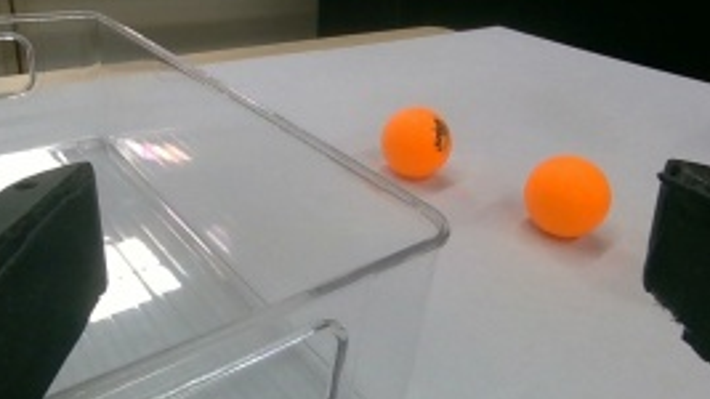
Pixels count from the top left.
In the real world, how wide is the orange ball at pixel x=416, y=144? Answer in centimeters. Approximately 3.8 centimeters
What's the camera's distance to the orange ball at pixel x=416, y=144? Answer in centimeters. Approximately 31.5 centimeters
